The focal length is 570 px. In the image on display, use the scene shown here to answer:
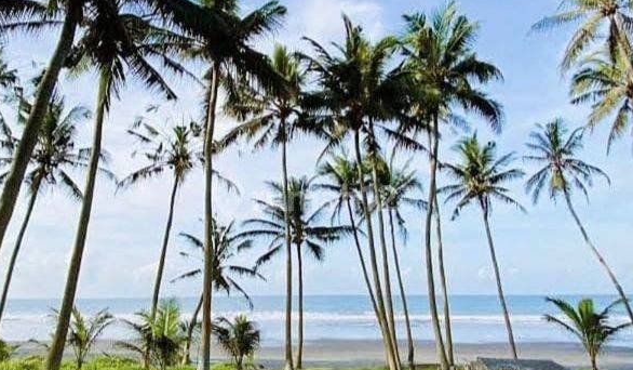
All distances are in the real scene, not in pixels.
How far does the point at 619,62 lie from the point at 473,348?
2277 centimetres

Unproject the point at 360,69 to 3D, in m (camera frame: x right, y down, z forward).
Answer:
(1.26, -3.32, 16.41)

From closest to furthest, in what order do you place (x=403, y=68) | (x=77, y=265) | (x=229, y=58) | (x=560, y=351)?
1. (x=229, y=58)
2. (x=77, y=265)
3. (x=403, y=68)
4. (x=560, y=351)

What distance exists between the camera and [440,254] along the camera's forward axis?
19.1 metres

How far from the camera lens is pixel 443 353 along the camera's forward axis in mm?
15800

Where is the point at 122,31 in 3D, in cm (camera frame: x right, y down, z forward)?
(-329, -259, 963)

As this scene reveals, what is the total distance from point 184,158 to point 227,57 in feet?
38.3

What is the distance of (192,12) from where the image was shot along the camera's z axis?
29.4ft

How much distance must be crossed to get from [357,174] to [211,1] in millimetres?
10351

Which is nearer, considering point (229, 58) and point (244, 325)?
point (229, 58)

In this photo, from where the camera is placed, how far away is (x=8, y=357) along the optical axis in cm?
1665

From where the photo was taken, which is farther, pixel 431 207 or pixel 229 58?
pixel 431 207

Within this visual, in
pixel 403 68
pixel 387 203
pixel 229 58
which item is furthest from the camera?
pixel 387 203

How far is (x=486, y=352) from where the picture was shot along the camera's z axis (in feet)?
111

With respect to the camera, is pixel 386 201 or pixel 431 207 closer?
pixel 431 207

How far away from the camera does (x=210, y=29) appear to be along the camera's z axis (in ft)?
29.9

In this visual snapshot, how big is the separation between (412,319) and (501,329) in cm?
1610

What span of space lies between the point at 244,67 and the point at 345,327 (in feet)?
150

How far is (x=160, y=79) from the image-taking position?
42.2 feet

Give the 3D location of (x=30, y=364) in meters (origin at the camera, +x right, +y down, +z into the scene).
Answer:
(-7.52, 4.71, 14.75)

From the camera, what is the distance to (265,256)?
2217 centimetres

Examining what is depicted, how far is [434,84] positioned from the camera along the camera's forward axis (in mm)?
17087

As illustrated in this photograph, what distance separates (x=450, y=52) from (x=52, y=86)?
1204 cm
